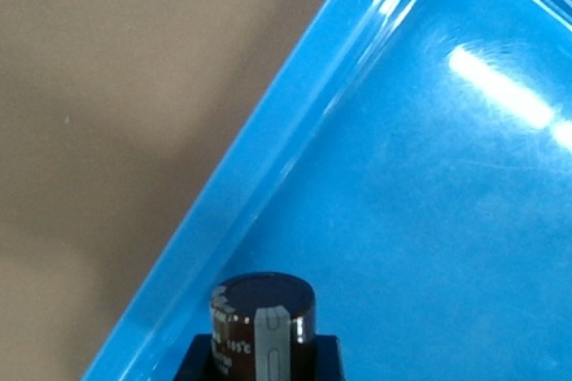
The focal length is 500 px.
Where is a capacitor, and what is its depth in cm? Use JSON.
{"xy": [261, 310], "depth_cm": 13.3}
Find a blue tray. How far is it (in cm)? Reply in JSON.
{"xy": [471, 154], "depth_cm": 18.3}
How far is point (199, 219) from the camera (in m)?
0.161
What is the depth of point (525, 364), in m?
0.216
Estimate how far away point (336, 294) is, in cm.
20.3
